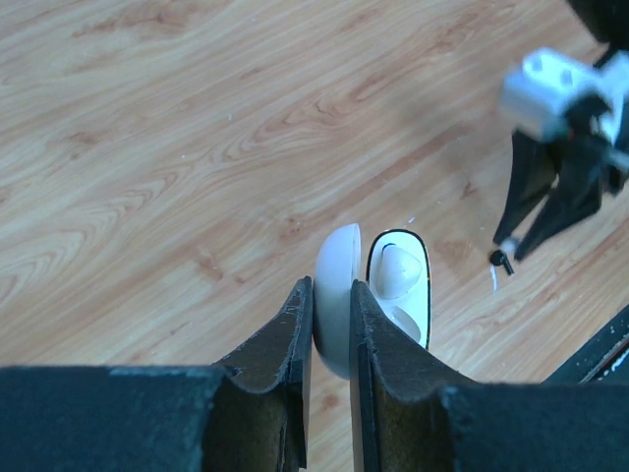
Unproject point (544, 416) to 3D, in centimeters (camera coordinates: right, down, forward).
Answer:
(1.8, 1.4, 3.1)

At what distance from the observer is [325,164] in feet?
1.480

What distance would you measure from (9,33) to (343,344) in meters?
0.516

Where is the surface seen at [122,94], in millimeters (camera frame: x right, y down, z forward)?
(-198, -146, 448)

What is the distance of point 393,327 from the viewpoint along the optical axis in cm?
10.0

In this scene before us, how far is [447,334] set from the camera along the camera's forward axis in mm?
419

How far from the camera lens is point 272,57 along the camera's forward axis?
476 millimetres

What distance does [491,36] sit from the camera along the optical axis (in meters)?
0.514

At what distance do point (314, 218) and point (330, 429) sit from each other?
201 mm

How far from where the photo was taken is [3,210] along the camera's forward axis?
409 millimetres

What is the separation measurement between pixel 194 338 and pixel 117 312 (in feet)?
0.241

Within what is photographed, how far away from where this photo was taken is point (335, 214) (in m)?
0.439

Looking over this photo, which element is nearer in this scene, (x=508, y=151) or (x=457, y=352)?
(x=457, y=352)

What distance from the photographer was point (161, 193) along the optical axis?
427 mm

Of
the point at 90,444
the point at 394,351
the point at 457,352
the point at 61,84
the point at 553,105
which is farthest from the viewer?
the point at 61,84

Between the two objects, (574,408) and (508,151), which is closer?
(574,408)

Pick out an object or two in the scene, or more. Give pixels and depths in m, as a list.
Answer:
- lid (337, 295): 0.134 m

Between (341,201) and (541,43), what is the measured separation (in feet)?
1.111
